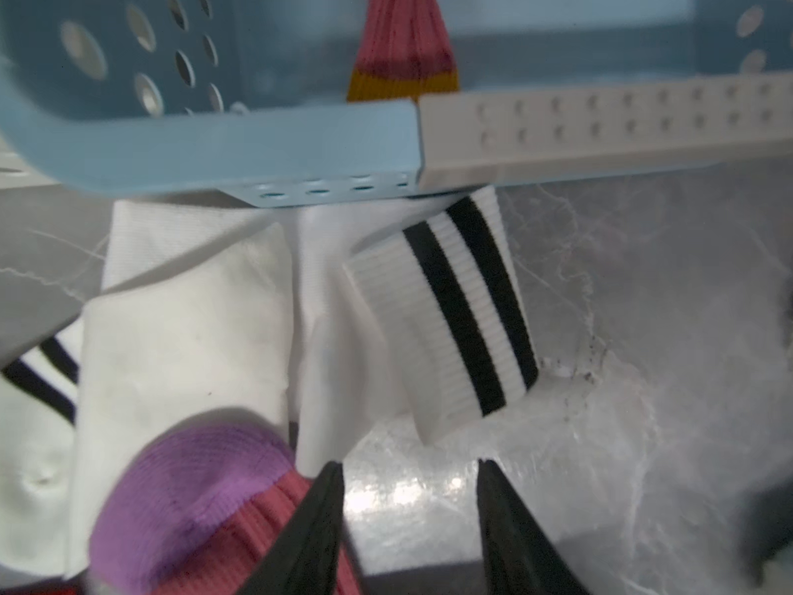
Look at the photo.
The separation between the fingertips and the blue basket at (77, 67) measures 111 mm.
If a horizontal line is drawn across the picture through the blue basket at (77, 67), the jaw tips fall below it.
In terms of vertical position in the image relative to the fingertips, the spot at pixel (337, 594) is further down.
